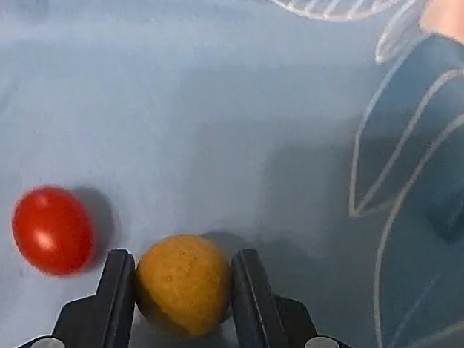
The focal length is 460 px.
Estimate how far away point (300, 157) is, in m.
0.15
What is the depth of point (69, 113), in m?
0.18
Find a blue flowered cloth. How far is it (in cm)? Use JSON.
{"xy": [368, 30], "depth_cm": 16.6}
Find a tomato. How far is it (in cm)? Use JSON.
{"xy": [51, 224], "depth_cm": 13.0}
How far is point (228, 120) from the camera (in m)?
0.16
